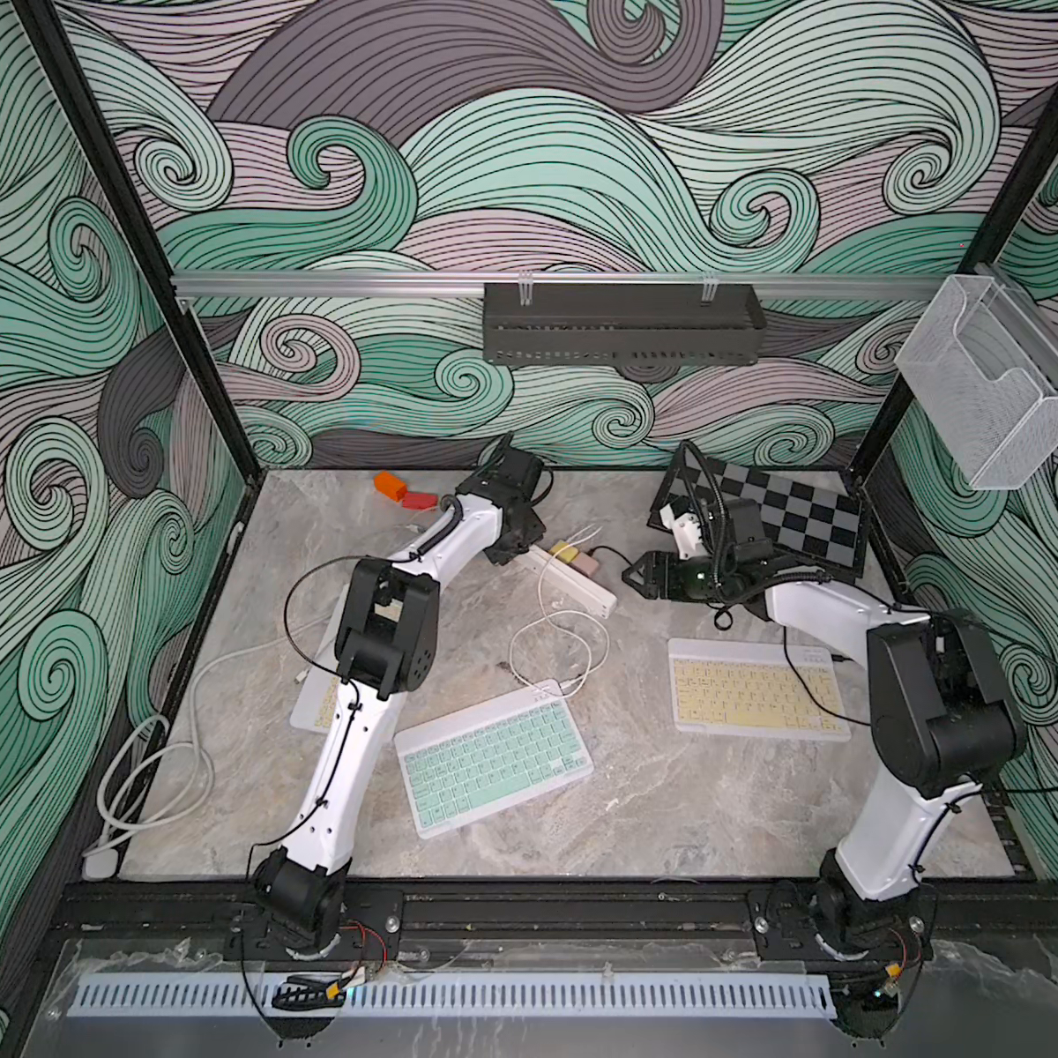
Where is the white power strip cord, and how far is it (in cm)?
(100, 865), 79.4 cm
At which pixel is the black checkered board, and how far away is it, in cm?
(817, 521), 110.9 cm
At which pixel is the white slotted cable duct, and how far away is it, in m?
(93, 995), 0.709 m
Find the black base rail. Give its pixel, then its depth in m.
(586, 912), 0.770 m
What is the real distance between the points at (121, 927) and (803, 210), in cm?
128.4
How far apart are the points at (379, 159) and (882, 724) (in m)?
0.880
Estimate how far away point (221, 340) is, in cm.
106.8
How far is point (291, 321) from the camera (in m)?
1.043
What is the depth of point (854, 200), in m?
0.895
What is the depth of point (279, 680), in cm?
95.9
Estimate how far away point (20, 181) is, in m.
0.716
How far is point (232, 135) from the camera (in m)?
0.830
